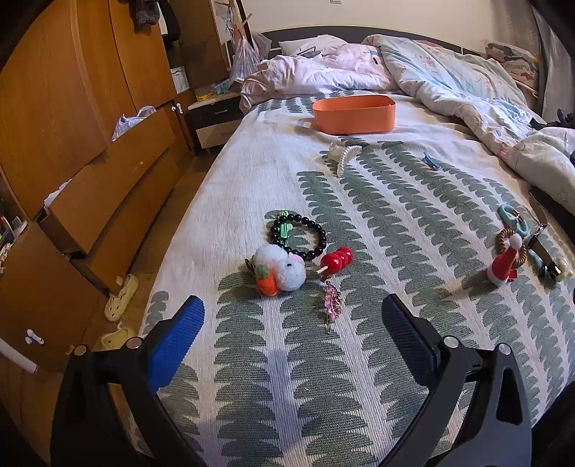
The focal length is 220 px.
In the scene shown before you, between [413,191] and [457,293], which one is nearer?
[457,293]

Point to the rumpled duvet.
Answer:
(467, 83)

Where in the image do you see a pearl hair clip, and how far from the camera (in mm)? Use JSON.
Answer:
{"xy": [343, 156], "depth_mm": 348}

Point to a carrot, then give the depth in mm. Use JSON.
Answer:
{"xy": [266, 283], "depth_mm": 185}

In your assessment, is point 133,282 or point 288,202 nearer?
point 288,202

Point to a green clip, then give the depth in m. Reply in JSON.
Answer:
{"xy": [284, 228], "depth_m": 0.268}

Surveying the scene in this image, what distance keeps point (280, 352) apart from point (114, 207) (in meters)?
0.811

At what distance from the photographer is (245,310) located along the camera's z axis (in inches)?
7.78

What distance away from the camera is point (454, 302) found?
0.167m

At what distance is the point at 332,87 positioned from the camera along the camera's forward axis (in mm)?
765

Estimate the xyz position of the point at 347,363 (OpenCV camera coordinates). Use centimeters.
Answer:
(4.6, 10.2, 15.1)

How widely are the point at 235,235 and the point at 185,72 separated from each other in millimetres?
1854

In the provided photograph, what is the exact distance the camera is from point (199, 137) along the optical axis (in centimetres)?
145.8

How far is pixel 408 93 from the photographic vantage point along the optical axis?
70.5cm

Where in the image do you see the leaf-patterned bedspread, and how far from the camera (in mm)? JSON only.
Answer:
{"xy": [359, 359], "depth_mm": 151}

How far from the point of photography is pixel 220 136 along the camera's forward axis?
1.453 m

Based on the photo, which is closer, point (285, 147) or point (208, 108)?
point (285, 147)

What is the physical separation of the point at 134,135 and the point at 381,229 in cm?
97.5

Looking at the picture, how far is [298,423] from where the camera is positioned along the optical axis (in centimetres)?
11.4

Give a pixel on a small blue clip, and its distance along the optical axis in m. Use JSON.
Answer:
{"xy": [429, 160], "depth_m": 0.326}

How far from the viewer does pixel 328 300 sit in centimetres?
18.6

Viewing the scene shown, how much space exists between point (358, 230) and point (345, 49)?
44.60 inches

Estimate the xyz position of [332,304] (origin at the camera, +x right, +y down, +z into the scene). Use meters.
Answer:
(0.039, 0.062, 0.187)
